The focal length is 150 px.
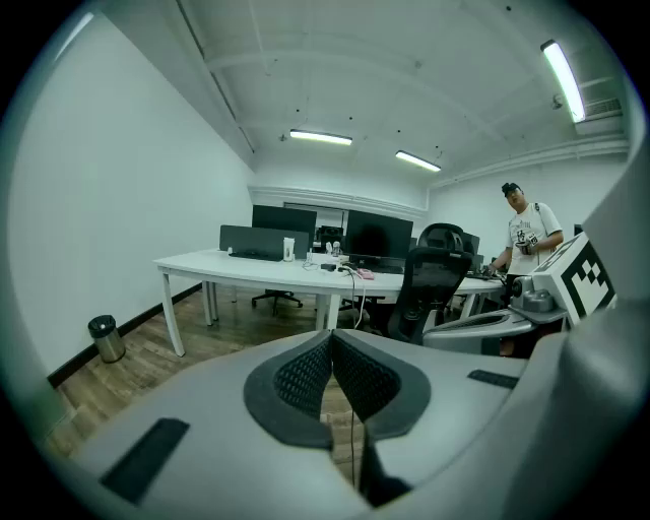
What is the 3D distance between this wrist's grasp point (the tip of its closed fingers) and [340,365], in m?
0.026

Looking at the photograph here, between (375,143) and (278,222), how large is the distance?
10.624 ft

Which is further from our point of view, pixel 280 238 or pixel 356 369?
pixel 280 238

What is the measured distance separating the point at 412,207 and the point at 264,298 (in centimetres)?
423.7

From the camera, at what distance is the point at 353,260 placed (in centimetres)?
139.9

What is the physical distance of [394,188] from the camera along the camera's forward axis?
3.889 metres

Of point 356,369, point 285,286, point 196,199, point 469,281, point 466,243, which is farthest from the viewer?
point 196,199

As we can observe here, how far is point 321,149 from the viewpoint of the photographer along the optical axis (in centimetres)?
347.7

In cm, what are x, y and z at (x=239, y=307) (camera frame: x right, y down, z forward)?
(-114.1, 62.7, 174.3)

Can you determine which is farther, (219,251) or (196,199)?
(196,199)

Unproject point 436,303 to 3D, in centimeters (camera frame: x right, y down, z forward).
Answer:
(63.7, 27.0, 79.0)

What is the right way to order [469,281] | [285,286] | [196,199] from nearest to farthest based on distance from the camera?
1. [285,286]
2. [469,281]
3. [196,199]

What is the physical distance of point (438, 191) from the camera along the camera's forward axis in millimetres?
3701

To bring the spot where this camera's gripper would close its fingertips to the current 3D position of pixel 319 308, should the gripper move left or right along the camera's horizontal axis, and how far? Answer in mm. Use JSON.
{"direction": "left", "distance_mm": 99}

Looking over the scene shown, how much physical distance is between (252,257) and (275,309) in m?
0.865

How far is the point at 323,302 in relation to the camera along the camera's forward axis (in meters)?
1.376

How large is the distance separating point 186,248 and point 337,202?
11.045ft

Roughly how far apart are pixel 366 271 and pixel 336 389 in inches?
34.05

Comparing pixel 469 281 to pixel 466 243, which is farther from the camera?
pixel 466 243

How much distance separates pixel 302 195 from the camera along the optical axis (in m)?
3.679

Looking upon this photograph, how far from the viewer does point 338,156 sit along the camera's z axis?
361.4 centimetres

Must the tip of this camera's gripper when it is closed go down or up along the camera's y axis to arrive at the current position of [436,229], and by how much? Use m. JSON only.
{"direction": "up", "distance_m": 0.217}

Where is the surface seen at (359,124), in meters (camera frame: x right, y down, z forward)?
(0.606, -2.723, 2.519)

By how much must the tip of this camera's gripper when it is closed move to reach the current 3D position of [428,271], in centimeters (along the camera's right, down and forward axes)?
(54.1, 2.3, 65.8)

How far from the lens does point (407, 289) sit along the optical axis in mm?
810

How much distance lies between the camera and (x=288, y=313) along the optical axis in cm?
182.6

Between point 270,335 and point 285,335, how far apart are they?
149 mm
